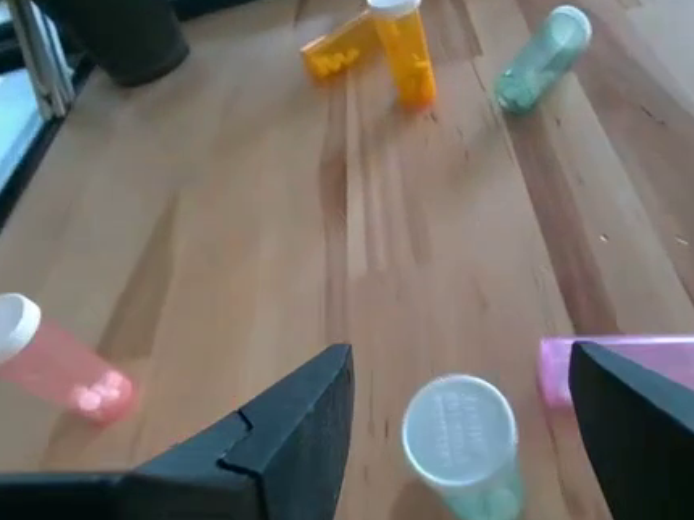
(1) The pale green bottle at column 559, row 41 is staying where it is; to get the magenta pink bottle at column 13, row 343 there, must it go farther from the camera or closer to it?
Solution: Farther.
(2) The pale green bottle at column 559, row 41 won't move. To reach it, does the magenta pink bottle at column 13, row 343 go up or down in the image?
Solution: Up.
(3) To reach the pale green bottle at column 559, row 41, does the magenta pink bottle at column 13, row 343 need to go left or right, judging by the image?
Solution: Right.
